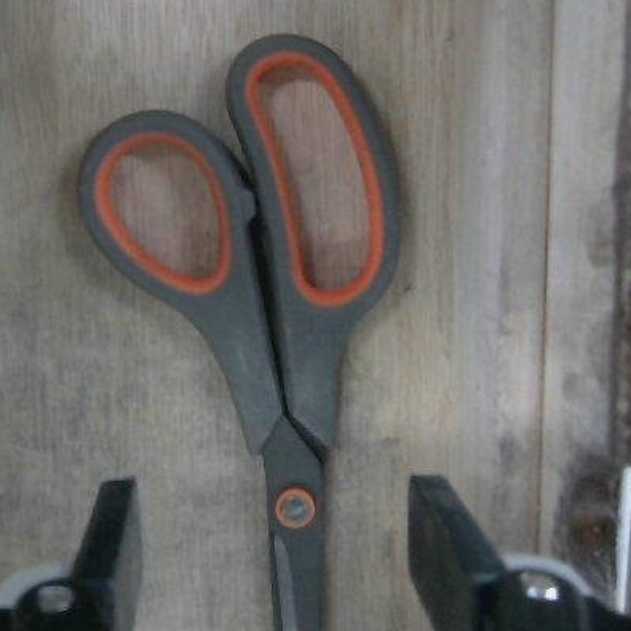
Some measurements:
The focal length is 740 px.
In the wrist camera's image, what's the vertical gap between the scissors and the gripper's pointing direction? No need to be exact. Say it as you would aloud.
three centimetres up

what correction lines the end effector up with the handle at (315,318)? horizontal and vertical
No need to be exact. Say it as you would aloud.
one centimetre right; four centimetres up

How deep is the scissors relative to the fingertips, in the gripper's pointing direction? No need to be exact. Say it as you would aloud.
three centimetres

